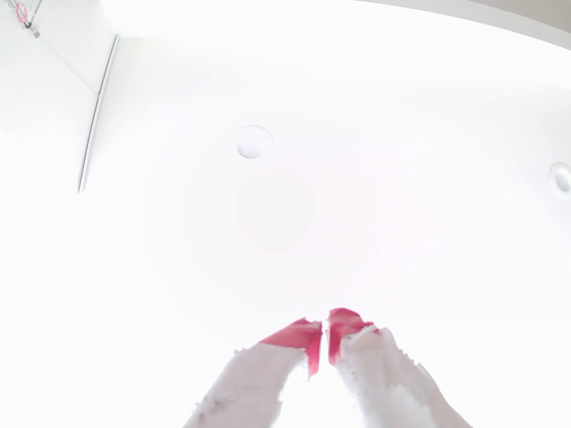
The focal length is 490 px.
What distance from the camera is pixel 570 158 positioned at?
1.419 ft

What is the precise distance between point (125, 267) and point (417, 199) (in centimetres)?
25.6

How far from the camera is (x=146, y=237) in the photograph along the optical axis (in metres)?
0.397

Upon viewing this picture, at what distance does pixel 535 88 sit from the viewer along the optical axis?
1.461 feet

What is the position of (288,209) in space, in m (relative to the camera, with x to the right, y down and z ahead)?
(0.003, -0.004, 0.407)

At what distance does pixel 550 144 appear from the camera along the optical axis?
1.422 feet

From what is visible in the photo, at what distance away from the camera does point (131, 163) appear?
407mm

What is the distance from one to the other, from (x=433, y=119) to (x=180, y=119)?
0.753ft

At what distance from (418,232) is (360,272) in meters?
0.062

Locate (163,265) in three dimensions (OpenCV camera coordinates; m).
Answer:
(-0.100, 0.043, 0.394)

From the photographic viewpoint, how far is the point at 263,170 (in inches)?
16.23

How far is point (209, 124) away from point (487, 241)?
26.9 centimetres

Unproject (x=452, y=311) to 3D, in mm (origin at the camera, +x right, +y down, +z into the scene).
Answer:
(145, 85, 399)

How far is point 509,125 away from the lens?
434 millimetres

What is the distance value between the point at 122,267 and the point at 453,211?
29.1 cm

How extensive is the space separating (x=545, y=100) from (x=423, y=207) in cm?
20.1

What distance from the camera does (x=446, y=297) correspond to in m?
0.401

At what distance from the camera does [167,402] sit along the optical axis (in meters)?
0.374
